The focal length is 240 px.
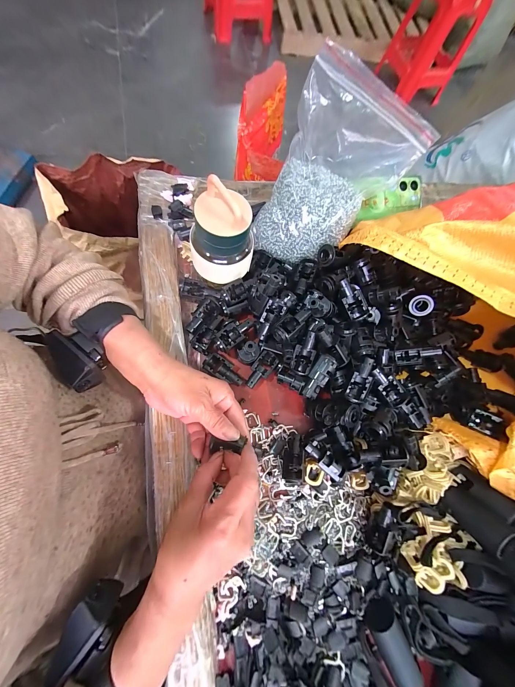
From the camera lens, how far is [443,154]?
0.737 metres

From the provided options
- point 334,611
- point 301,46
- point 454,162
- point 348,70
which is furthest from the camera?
point 301,46

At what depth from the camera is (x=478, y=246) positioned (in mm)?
259

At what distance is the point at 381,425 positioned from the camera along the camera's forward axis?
0.881 feet

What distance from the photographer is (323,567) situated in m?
0.261

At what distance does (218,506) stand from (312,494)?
15.1cm

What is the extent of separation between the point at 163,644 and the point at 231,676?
0.130 metres

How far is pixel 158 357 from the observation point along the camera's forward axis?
232 mm

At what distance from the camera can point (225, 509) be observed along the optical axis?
178mm

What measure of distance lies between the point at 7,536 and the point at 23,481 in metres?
0.028

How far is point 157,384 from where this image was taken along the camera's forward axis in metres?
0.223

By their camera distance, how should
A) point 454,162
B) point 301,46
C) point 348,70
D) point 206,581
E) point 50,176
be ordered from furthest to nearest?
point 301,46, point 454,162, point 50,176, point 348,70, point 206,581

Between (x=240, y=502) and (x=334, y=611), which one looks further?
(x=334, y=611)

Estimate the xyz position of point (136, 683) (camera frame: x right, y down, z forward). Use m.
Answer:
(-0.084, 0.235, 0.167)

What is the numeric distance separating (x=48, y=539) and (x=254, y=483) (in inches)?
5.86

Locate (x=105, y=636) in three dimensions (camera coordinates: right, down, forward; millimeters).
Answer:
(-120, 231, 190)

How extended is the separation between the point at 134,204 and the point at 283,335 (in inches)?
27.20

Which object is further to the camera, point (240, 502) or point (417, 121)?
point (417, 121)

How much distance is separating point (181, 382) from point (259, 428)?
12.9 cm

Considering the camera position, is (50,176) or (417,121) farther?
(50,176)

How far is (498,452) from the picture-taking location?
0.255 metres

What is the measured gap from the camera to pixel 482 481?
0.289 m

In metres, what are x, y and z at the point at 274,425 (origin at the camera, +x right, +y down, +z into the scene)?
(0.022, 0.104, 0.306)
